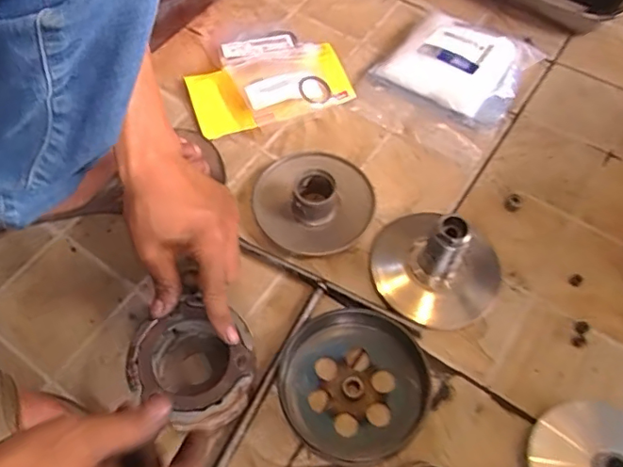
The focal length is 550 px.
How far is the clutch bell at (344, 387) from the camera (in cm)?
44.2
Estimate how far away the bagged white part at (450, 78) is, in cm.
61.2
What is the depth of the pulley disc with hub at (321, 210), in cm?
53.4
